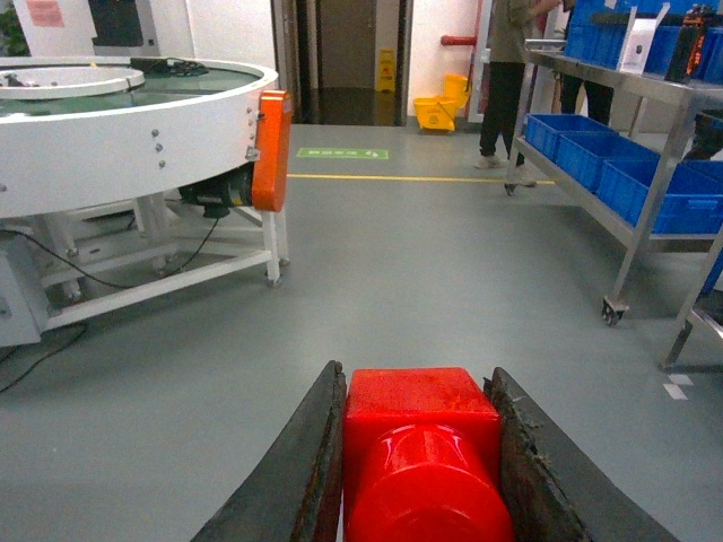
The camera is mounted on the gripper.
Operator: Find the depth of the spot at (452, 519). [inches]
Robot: 2.7 inches.
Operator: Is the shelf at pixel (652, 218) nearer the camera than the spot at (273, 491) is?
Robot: No.
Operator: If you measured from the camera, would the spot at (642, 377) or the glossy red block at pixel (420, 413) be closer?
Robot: The glossy red block at pixel (420, 413).
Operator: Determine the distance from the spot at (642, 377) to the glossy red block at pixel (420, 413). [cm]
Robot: 180.5 centimeters.
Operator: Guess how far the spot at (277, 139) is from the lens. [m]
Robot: 1.634 meters.
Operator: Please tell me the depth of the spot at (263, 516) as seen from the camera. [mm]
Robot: 63 millimeters.
